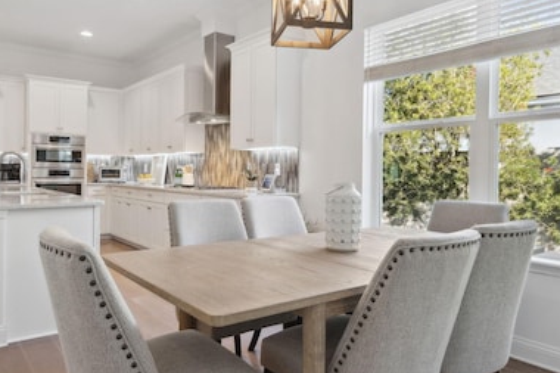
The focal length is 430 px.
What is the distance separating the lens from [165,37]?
5913 millimetres

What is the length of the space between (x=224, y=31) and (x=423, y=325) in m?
4.43

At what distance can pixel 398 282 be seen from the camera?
1.22 metres

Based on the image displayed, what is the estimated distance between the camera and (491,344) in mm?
1751

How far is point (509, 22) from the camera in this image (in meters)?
2.83

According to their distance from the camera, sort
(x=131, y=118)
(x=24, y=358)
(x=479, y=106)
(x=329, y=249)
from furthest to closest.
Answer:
1. (x=131, y=118)
2. (x=479, y=106)
3. (x=24, y=358)
4. (x=329, y=249)

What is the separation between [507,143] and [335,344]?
1.99m

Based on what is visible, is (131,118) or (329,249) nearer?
(329,249)

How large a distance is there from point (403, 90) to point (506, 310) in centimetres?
217

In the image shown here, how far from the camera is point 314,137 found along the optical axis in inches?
161

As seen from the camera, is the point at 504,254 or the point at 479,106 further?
the point at 479,106

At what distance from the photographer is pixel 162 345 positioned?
5.01 ft

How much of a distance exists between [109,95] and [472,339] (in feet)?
21.6

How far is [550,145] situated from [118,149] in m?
6.03

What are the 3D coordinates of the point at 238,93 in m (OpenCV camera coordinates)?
(-0.47, -1.00, 4.58)

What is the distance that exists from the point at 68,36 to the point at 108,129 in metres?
1.57

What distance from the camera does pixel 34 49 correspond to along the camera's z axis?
6349mm

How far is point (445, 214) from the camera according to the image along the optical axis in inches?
107

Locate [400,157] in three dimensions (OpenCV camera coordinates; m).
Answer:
(0.96, -0.24, 3.55)

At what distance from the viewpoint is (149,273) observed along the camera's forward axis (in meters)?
1.46

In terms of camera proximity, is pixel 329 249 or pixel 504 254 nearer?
pixel 504 254

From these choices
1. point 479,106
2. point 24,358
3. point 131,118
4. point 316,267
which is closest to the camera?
point 316,267

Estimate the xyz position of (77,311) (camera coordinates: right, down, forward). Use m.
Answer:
(-0.51, 0.31, 1.03)
